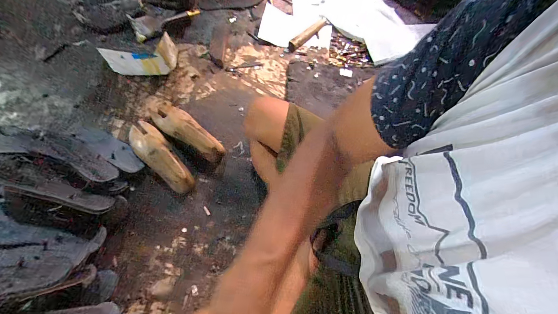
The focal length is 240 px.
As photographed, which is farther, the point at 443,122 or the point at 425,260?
the point at 425,260

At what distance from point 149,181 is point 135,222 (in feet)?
0.351

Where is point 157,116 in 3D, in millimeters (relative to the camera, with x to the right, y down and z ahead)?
(-350, -118, 699)

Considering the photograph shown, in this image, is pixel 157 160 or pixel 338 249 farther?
pixel 157 160

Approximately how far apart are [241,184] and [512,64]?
583 millimetres

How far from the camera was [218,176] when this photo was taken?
66.9 cm

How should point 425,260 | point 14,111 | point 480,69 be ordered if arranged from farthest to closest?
point 14,111 → point 425,260 → point 480,69

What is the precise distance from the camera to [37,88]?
0.749 metres

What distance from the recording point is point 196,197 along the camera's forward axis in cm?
65.1

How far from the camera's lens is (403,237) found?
26.2cm

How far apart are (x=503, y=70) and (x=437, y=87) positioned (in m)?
0.043

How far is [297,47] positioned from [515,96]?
2.343 ft

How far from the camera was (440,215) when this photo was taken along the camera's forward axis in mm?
204

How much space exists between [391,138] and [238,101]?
55.1cm

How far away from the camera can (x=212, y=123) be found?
706 millimetres

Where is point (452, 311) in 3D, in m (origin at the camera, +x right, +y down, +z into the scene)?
(0.137, 0.122, 0.190)

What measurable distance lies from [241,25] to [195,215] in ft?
2.122

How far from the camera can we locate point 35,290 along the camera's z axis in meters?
0.482

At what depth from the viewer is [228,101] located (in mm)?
728

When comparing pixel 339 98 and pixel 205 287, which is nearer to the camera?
pixel 205 287

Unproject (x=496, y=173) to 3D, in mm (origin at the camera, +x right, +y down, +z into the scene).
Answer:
(150, 12, 167)

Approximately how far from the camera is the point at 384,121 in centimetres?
24.1

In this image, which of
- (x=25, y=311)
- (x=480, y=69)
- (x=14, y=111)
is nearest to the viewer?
(x=480, y=69)
